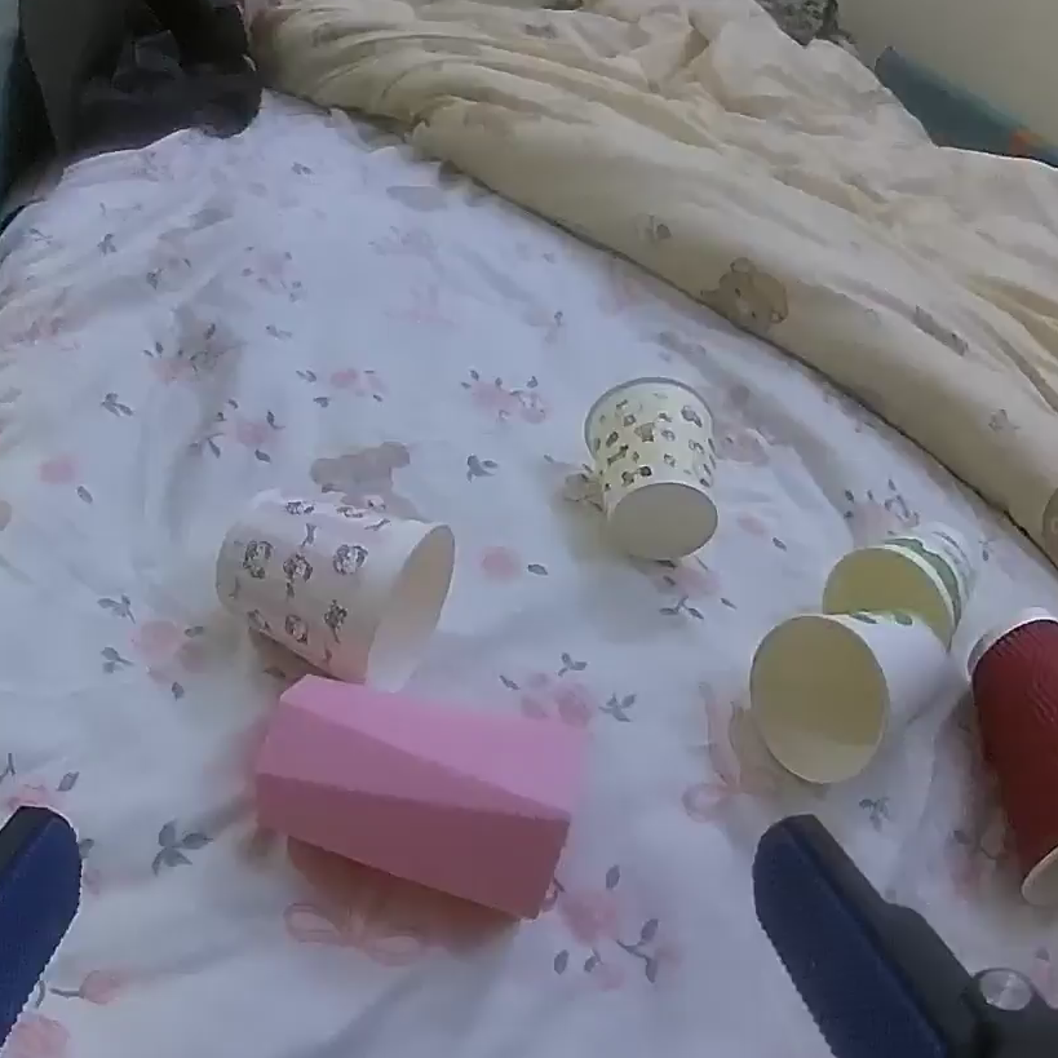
If the robot picked up the bear-print cup seen at <649, 465>, which way would it have to carry it in the image to reach the pink faceted cup seen at <420, 809>, down or up? down
In the camera view, which way is the cartoon-print cup seen at <332, 580> from the bear-print cup seen at <649, 465>: left or right? left
When the pink faceted cup seen at <420, 809> is moved to the green-banded paper cup seen at <906, 575>, is the motion up or down in the image? up
